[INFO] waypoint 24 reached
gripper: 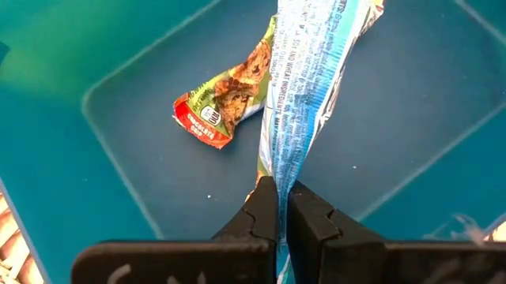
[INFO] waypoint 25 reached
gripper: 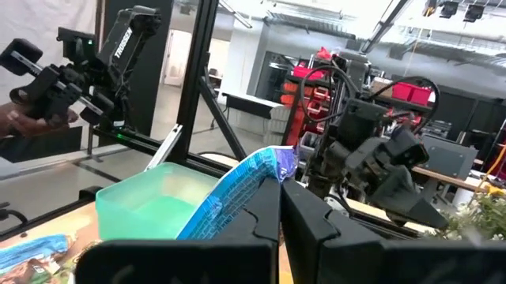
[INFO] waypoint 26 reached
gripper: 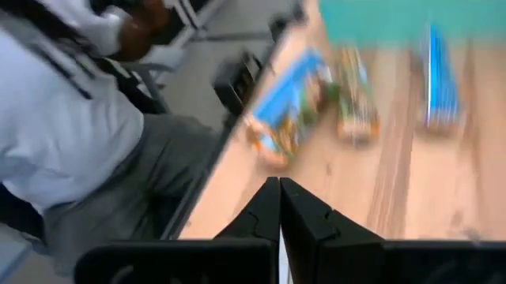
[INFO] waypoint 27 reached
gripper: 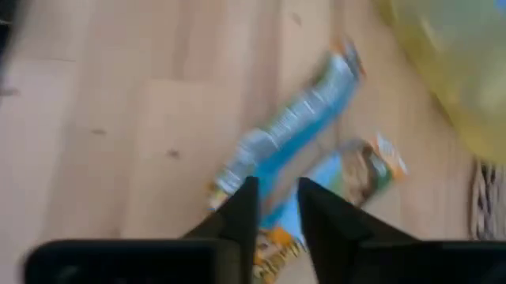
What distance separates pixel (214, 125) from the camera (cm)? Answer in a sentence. The scene depth at pixel (214, 125) is 18.1 cm.
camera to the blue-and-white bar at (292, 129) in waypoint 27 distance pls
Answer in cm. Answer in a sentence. The blue-and-white bar at (292, 129) in waypoint 27 lies at roughly 17.2 cm from the camera.
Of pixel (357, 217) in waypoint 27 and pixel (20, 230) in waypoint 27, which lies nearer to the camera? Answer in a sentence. Of the two, pixel (357, 217) in waypoint 27 and pixel (20, 230) in waypoint 27, the one nearest the camera is pixel (357, 217) in waypoint 27.
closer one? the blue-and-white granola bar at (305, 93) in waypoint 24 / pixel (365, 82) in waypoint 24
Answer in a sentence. Comparing the blue-and-white granola bar at (305, 93) in waypoint 24 with pixel (365, 82) in waypoint 24, the nearer to the camera is the blue-and-white granola bar at (305, 93) in waypoint 24.
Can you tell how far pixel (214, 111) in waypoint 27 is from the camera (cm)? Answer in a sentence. The distance between the camera and pixel (214, 111) in waypoint 27 comes out to 18.3 cm.
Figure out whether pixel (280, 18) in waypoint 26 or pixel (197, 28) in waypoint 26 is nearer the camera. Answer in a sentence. Between pixel (197, 28) in waypoint 26 and pixel (280, 18) in waypoint 26, the one more in the foreground is pixel (280, 18) in waypoint 26.
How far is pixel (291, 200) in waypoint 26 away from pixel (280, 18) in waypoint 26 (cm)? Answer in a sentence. The distance separating pixel (291, 200) in waypoint 26 and pixel (280, 18) in waypoint 26 is roughly 41.6 cm.
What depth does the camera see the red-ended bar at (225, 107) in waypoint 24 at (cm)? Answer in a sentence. The z-distance from the camera to the red-ended bar at (225, 107) in waypoint 24 is 14.1 cm.
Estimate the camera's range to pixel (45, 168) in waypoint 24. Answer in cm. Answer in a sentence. From the lens, pixel (45, 168) in waypoint 24 is about 11.4 cm away.
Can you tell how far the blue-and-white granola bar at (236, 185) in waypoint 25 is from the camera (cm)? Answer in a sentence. The blue-and-white granola bar at (236, 185) in waypoint 25 appears at a camera distance of 10.5 cm.
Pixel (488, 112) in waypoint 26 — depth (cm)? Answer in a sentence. The z-distance from the camera to pixel (488, 112) in waypoint 26 is 22.4 cm.
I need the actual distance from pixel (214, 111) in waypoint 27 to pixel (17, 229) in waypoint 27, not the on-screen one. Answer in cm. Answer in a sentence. The vector from pixel (214, 111) in waypoint 27 to pixel (17, 229) in waypoint 27 has a length of 14.1 cm.
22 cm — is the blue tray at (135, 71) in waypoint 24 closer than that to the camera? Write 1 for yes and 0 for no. 1
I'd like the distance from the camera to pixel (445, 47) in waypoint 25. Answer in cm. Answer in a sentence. Measured from the camera, pixel (445, 47) in waypoint 25 is 387.3 cm away.
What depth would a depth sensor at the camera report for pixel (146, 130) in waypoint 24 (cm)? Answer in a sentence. Pixel (146, 130) in waypoint 24 appears at a camera distance of 16.3 cm.
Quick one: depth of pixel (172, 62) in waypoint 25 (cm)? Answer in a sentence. Relative to the camera, pixel (172, 62) in waypoint 25 sits at a depth of 414.9 cm.
